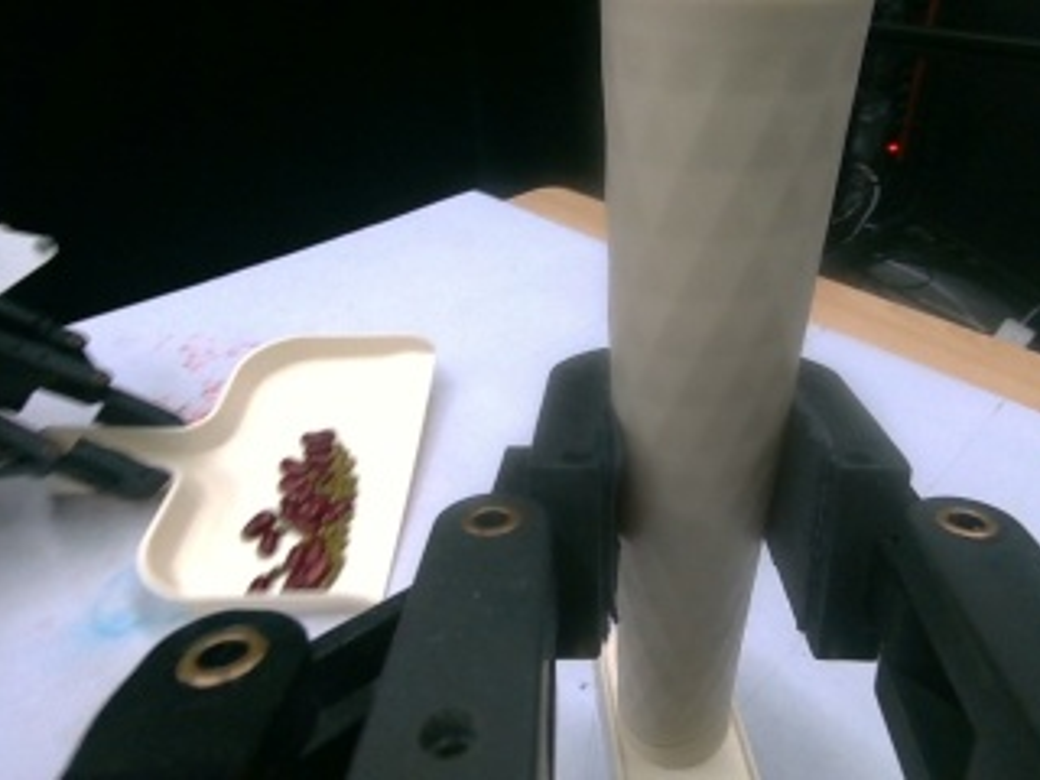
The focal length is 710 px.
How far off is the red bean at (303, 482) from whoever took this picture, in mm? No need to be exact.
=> 355
